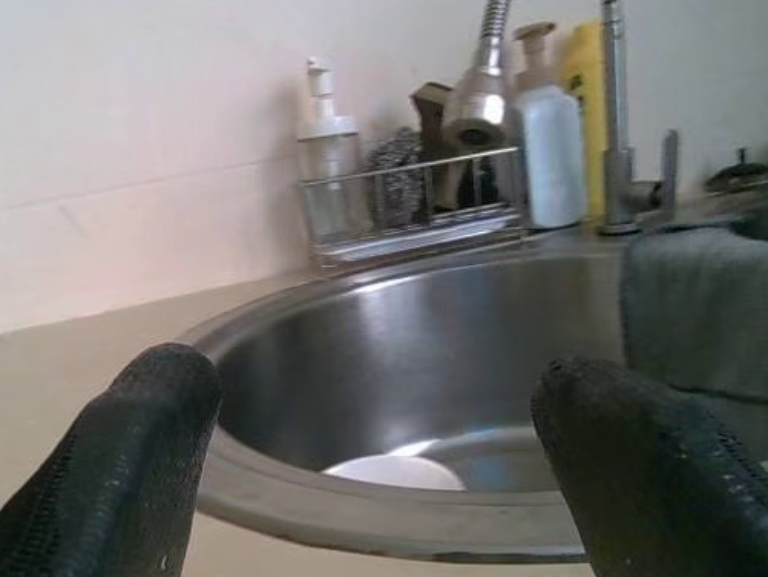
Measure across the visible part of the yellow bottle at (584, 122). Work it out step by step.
Actual span ≈ 18.7 cm
Edge pixels: (580, 25), (589, 217)
Span in the image = √((589 − 580)² + (217 − 25)²) = 192 px
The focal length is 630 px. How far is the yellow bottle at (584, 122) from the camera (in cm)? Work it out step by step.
Depth = focal length × actual span / span in the image = 630 × 18.7 / 192 = 61.4 cm
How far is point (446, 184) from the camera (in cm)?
56.7
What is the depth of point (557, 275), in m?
0.53
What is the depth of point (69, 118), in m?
0.55
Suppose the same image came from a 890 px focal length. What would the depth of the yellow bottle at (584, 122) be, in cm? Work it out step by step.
Depth = focal length × actual span / span in the image = 890 × 18.7 / 192 = 86.7 cm
